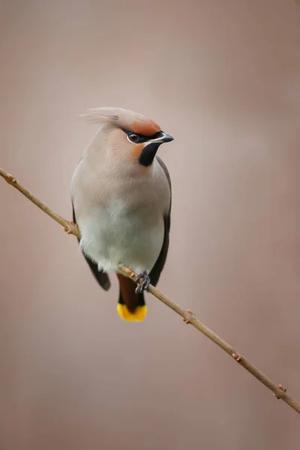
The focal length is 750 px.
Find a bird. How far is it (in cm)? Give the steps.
Location: (123, 203)
Edges: (118, 109), (129, 320)
Apparent size = √((129 - 118)² + (320 - 109)²) = 211 px
Real size ≈ 15.0 cm
Distance = focal length × real size / apparent size = 750 × 15.0 / 211 = 53.3 cm
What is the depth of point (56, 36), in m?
0.613
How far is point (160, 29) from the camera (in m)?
0.594
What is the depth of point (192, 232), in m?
0.594
